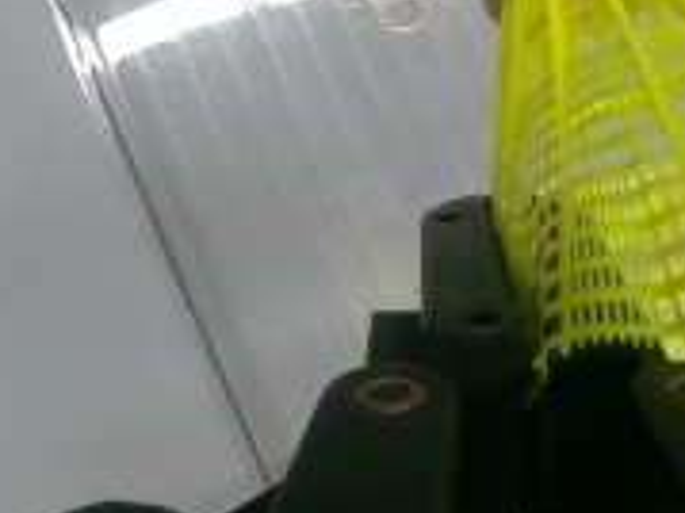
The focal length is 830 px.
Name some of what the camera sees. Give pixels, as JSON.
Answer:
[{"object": "clear plastic tray", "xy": [277, 105]}]

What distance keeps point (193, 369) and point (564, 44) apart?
5.43 inches

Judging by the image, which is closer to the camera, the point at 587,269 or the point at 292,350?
the point at 587,269

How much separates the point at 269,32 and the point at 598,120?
0.460 ft

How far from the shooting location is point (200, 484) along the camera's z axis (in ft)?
0.673

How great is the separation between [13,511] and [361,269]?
0.328 ft

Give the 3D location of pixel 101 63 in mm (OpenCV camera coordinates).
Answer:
(-57, -46, 214)

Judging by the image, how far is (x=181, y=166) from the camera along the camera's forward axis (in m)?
0.213

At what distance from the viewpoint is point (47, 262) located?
20.8cm

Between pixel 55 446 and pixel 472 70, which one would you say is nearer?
pixel 55 446

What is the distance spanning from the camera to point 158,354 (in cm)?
20.7

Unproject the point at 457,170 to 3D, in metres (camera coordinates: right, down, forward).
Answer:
(0.031, -0.023, 0.220)

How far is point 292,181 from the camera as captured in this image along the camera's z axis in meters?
0.215

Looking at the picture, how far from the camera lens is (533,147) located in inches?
3.88

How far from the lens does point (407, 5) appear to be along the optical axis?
223mm

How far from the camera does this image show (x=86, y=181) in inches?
8.29

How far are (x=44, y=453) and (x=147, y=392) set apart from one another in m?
0.027
